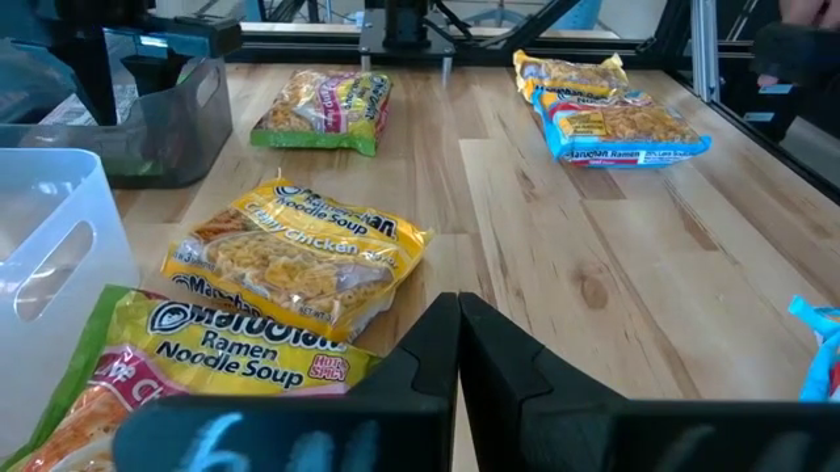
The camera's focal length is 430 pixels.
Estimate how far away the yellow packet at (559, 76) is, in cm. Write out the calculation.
Actual size ≈ 12.7 cm
Edge pixels: (516, 76), (625, 76)
Apparent size = 625 − 516 = 109 px
Depth = focal length × actual size / apparent size = 430 × 12.7 / 109 = 50.1 cm
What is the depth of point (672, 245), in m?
0.315
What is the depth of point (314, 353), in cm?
20.0
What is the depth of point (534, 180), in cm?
37.6
